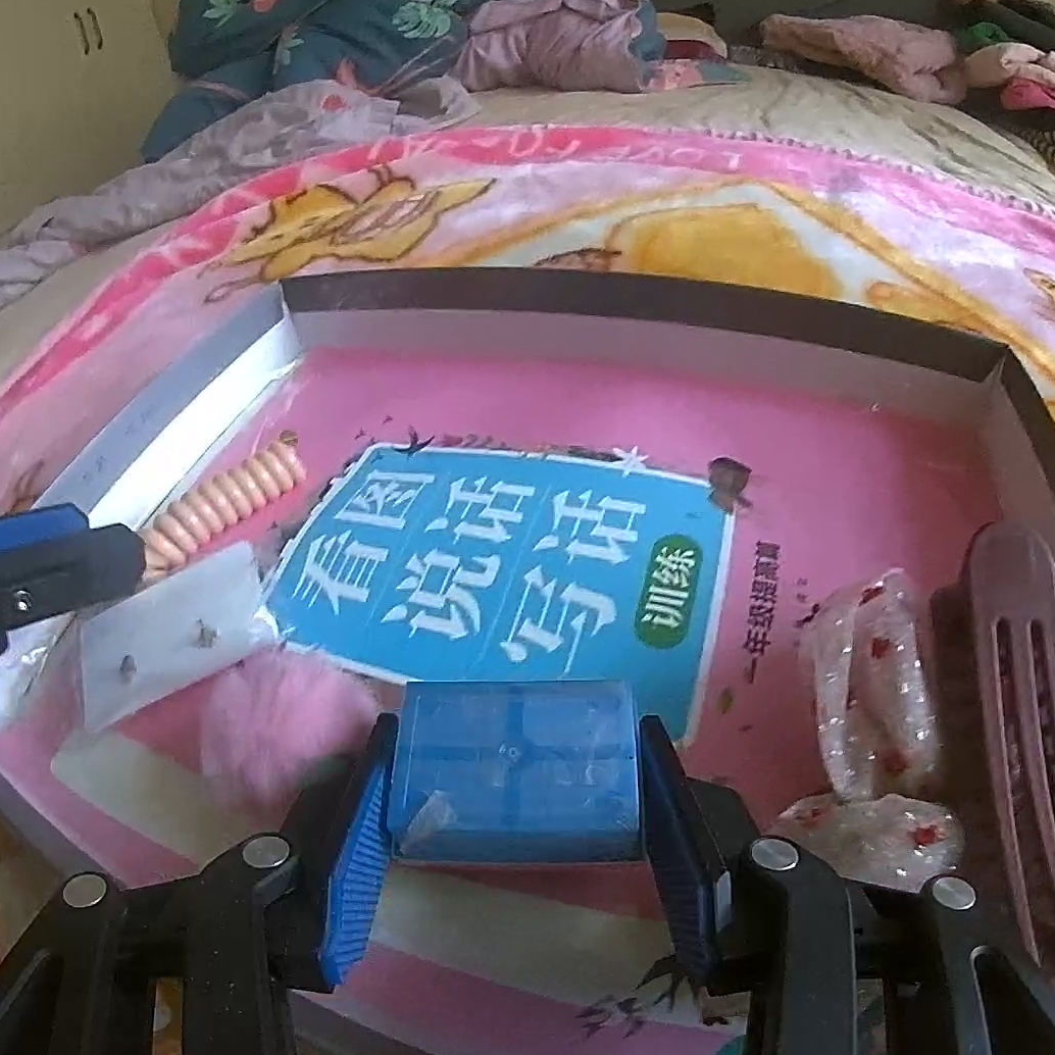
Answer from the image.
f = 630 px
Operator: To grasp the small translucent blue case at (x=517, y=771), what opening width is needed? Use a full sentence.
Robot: A gripper closing on the small translucent blue case at (x=517, y=771) needs an opening of about 4 cm.
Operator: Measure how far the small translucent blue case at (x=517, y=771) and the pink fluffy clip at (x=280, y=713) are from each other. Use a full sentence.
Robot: In the real scene, the small translucent blue case at (x=517, y=771) and the pink fluffy clip at (x=280, y=713) are separated by 5 cm, point to point.
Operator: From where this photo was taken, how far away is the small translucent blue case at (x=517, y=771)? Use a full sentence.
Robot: The distance from the camera to the small translucent blue case at (x=517, y=771) is 10 cm.
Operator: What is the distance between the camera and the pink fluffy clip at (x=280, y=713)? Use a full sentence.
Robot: The pink fluffy clip at (x=280, y=713) lies at roughly 11 cm from the camera.
